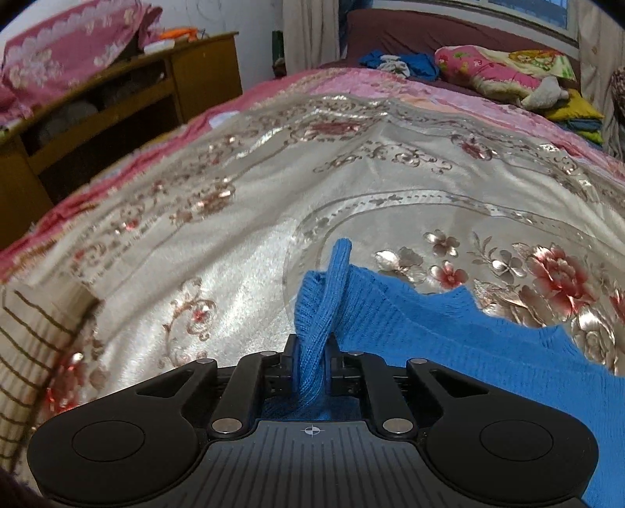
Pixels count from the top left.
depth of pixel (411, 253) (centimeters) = 28
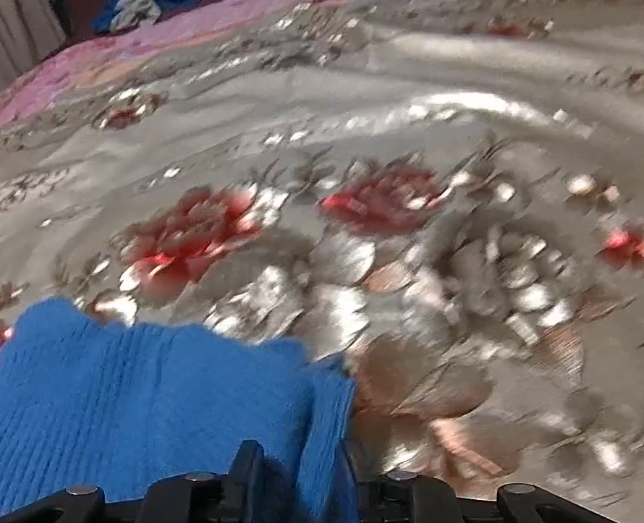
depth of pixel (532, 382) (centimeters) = 21
